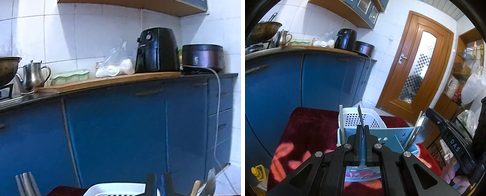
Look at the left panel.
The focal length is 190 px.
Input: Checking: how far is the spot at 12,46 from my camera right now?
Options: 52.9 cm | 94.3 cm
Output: 94.3 cm
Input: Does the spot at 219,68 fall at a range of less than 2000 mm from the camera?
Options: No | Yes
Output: Yes
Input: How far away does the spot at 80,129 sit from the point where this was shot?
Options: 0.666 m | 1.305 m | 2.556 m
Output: 0.666 m
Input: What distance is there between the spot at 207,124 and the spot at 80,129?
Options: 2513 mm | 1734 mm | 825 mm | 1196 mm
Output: 825 mm
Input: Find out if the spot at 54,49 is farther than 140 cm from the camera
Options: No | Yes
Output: No
